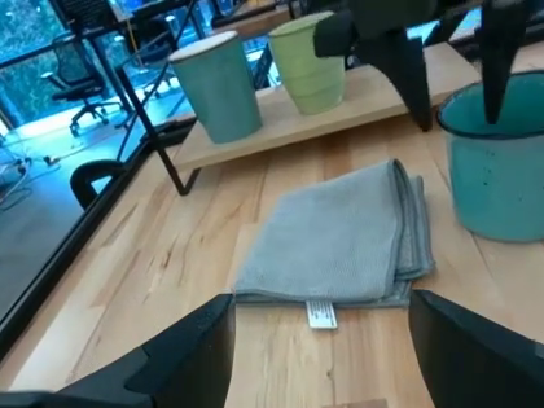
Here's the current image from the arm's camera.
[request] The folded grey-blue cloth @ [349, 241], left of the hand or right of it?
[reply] Right
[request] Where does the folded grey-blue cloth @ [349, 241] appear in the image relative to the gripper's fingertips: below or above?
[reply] Above
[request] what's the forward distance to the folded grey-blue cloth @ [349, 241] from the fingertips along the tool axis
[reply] Approx. 245 millimeters
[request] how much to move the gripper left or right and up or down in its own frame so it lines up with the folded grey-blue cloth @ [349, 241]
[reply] 47 millimeters to the right / 72 millimeters down
